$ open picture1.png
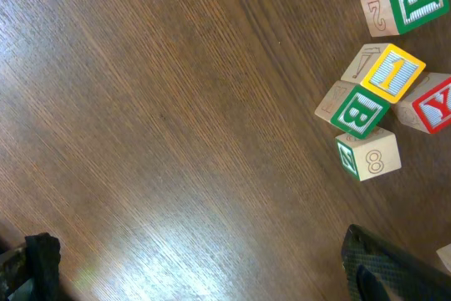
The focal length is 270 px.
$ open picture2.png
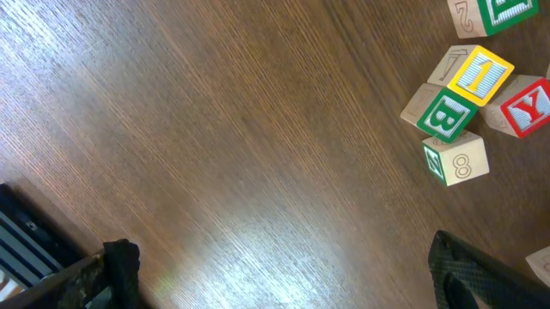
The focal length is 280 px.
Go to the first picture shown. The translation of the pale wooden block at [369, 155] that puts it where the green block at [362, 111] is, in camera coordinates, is 0.5 inches to the left, 1.2 inches up and 0.4 inches back.
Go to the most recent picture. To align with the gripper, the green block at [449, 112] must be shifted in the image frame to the left.
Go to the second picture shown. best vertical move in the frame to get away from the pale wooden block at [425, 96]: down
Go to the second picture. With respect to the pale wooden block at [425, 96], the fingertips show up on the left side of the frame.
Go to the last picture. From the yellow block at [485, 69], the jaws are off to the left as seen in the photo.
